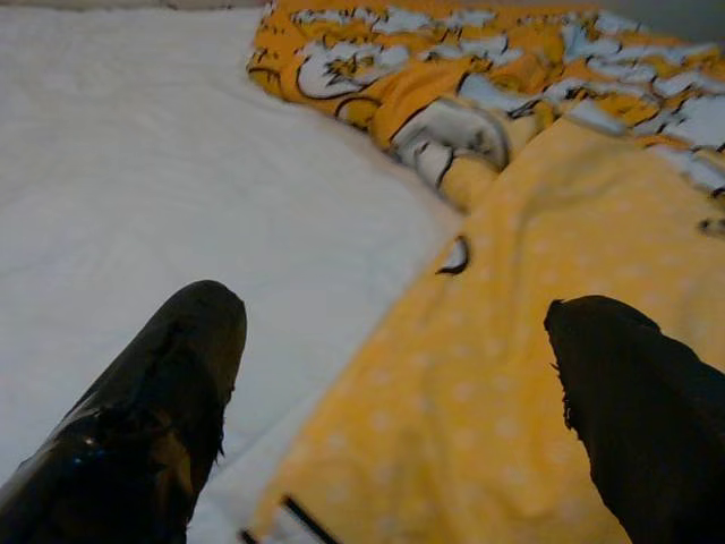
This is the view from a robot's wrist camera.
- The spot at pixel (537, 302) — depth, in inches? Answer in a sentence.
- The z-distance from the camera to the spot at pixel (537, 302) is 11.2 in.
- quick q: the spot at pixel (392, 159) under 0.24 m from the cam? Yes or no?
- no
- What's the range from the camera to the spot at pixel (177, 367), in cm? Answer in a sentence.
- The z-distance from the camera to the spot at pixel (177, 367) is 7.0 cm.
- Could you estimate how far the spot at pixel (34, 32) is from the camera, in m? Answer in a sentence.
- The camera is separated from the spot at pixel (34, 32) by 0.848 m.
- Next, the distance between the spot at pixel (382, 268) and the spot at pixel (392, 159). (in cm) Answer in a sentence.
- The direct distance between the spot at pixel (382, 268) and the spot at pixel (392, 159) works out to 18.0 cm.
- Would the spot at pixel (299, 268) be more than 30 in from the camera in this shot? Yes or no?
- no
